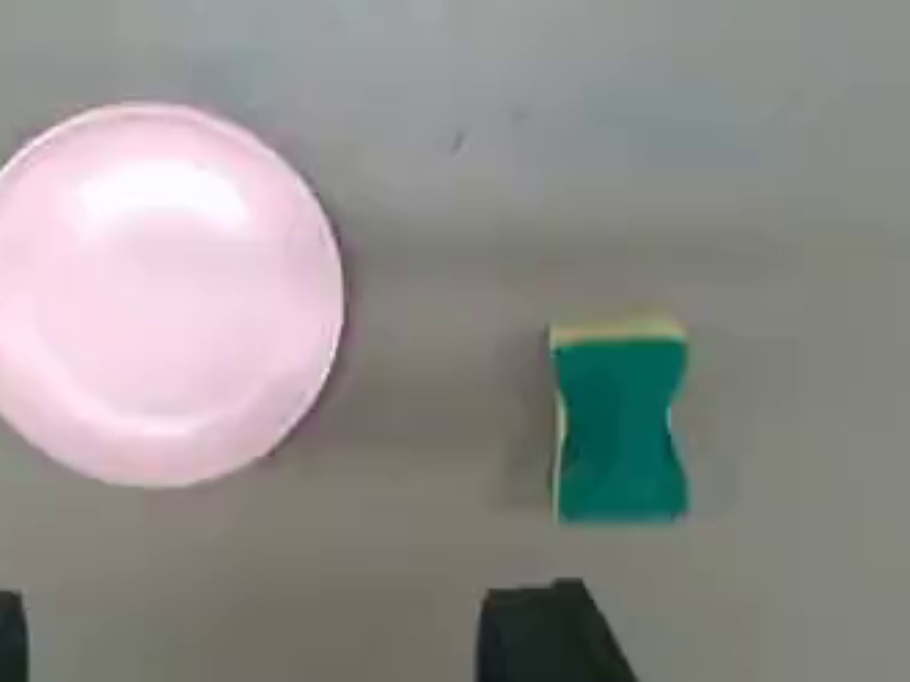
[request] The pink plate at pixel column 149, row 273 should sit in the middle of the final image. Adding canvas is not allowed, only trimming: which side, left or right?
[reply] right
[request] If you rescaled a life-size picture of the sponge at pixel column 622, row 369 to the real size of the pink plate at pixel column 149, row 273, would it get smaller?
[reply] no
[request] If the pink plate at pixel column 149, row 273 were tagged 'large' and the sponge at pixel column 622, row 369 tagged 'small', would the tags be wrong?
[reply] no
